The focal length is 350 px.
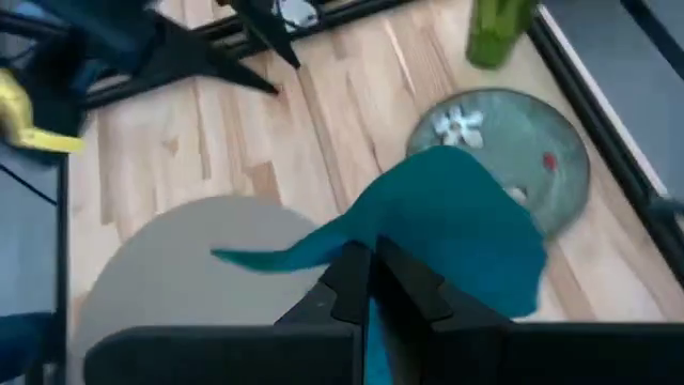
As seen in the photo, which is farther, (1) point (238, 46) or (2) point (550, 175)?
(1) point (238, 46)

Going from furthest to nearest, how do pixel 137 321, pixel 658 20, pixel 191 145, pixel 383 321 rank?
pixel 658 20
pixel 191 145
pixel 137 321
pixel 383 321

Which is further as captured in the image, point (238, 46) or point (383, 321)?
point (238, 46)

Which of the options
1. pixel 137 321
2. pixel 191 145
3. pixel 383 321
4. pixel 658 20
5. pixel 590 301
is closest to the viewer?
pixel 383 321

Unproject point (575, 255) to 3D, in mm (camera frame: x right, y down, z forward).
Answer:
(273, 71, 397)

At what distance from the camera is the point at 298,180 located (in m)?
0.475

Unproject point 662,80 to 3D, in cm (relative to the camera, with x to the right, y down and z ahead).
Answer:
(121.9, -42.7, 129.3)

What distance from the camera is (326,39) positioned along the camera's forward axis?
544 mm

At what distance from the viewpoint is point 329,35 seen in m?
0.545

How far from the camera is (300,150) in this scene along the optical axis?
489mm

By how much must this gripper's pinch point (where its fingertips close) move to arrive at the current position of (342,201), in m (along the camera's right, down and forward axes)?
(-0.007, -0.008, 0.347)

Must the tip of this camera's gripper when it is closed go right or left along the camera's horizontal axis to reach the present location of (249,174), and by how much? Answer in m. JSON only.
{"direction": "left", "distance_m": 0.138}

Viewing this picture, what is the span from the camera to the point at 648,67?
4.325 feet

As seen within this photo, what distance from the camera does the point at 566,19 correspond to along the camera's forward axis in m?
1.437

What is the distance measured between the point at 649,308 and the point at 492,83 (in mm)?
322

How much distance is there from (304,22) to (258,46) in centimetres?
8.2

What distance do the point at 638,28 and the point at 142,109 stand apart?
181.1 cm

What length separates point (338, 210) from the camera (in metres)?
0.454

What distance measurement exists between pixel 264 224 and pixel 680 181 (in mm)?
1454

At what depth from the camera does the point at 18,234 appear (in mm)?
509

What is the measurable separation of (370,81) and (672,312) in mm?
449

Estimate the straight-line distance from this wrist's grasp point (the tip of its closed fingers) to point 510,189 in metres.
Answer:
0.369

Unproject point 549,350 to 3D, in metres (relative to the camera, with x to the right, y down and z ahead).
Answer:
(0.021, 0.016, 0.035)

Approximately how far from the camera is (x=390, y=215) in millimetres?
121

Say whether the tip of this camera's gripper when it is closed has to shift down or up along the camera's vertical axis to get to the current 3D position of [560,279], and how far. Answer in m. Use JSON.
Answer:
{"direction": "down", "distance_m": 0.079}

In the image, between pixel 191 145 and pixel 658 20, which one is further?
pixel 658 20

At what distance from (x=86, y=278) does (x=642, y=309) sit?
68.7cm
